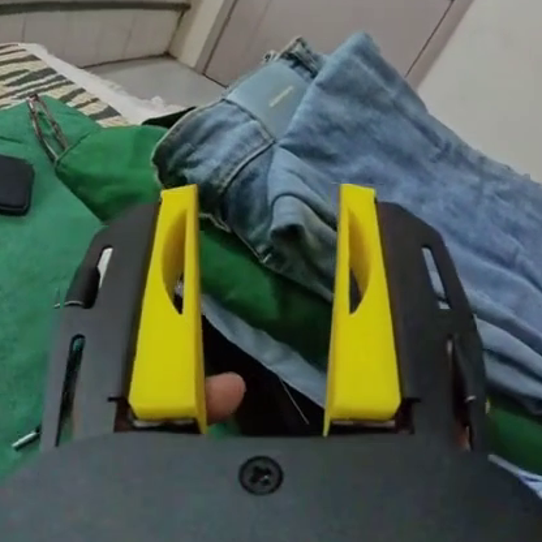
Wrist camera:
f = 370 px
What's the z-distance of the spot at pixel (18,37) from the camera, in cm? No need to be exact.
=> 105 centimeters
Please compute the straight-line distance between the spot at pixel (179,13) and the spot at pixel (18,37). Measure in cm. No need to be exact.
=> 122 centimeters
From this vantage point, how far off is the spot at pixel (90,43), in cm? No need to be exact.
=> 145 centimeters
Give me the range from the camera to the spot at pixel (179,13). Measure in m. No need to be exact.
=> 1.91 meters
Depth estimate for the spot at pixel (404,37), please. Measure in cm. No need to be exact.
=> 176 centimeters
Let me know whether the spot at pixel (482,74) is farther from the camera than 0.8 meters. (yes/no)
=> yes
